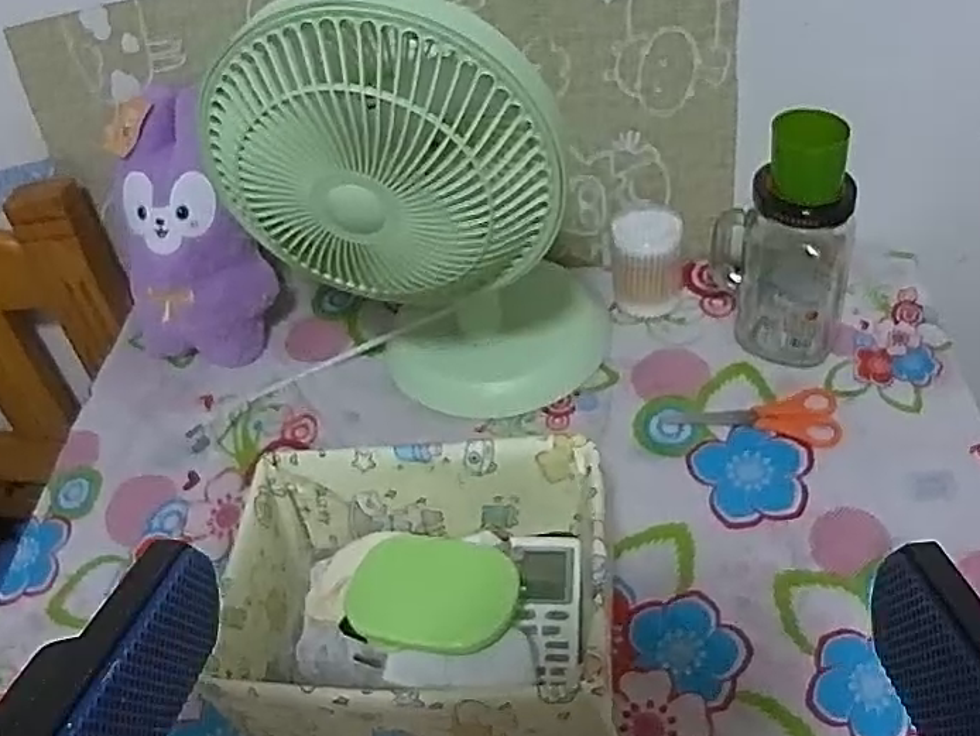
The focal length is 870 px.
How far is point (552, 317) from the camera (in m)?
0.670
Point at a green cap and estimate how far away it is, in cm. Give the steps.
Pixel: (804, 137)
Edges: (804, 205), (812, 109)
Size in the image = √((812 − 804)² + (205 − 109)²) = 96 px
Real size ≈ 6.4 cm
Distance = focal length × real size / size in the image = 870 × 6.4 / 96 = 58.0 cm
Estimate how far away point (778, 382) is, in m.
0.624
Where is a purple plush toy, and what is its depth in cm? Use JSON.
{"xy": [199, 279], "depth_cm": 64.7}
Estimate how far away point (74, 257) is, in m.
0.696
